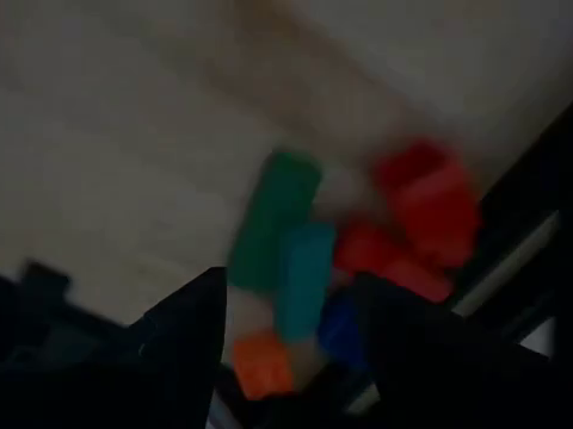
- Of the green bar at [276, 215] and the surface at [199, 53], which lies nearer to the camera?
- The surface at [199, 53], it seems.
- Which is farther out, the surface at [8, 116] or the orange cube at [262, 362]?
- The orange cube at [262, 362].
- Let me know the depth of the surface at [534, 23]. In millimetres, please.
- About 169 millimetres from the camera.
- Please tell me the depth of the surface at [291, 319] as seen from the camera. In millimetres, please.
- 200 millimetres from the camera.
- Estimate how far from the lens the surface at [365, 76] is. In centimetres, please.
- I'd estimate 17 centimetres.
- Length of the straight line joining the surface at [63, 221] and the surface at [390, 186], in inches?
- Roughly 6 inches.
